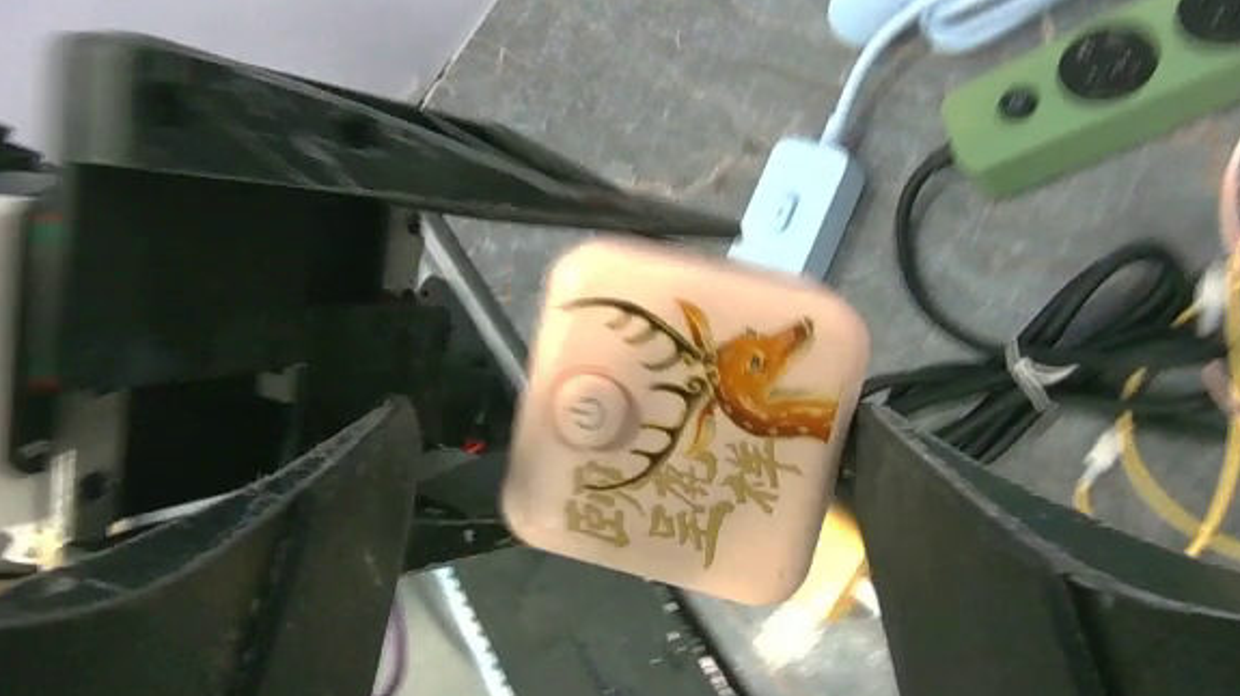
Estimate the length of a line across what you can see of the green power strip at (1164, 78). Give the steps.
Actual span ~ 5.2 cm
Edge pixels: (1130, 3), (1184, 121)
Span in the image = sqrt((1184 - 1130)**2 + (121 - 3)**2) = 130 px
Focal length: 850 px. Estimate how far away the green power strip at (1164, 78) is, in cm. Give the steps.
Depth = focal length * actual span / span in the image = 850 * 5.2 / 130 = 34.0 cm
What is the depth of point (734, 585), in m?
0.15
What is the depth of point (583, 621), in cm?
45.5
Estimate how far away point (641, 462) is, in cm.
14.7
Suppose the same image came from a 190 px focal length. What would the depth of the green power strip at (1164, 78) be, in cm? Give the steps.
Depth = focal length * actual span / span in the image = 190 * 5.2 / 130 = 7.6 cm
